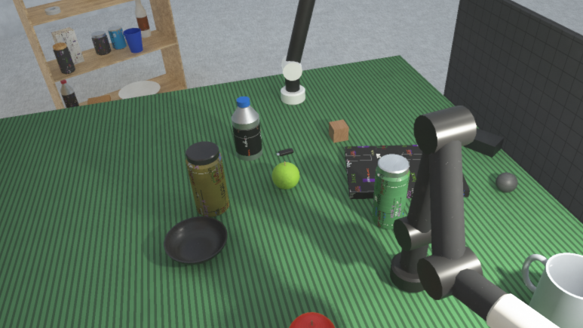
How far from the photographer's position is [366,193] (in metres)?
1.000

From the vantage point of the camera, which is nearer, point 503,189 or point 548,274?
point 548,274

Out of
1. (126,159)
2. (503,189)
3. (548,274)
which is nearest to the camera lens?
(548,274)

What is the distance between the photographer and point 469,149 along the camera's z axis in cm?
113.4

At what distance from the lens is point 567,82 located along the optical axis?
3.778 feet

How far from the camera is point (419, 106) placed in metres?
1.303

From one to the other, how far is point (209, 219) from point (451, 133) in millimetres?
524

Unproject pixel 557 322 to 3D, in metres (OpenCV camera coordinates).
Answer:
(0.393, 0.234, 0.700)

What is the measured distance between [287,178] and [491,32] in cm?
82.8

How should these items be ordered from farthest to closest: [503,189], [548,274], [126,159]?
[126,159], [503,189], [548,274]

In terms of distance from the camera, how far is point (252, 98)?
1.386 meters

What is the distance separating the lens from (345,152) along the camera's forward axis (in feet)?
3.758

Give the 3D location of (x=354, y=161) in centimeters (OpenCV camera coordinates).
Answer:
(14.4, -0.5, 108.6)

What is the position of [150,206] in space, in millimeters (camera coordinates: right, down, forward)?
(-310, 93, 1021)

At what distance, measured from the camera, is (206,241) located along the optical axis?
92.3cm

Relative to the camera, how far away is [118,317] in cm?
79.6

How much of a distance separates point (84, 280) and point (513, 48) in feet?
4.020

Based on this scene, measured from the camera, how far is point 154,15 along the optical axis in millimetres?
2672

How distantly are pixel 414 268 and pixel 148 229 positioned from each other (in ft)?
1.745

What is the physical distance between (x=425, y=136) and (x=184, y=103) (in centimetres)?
91.8

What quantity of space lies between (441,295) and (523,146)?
0.941 m
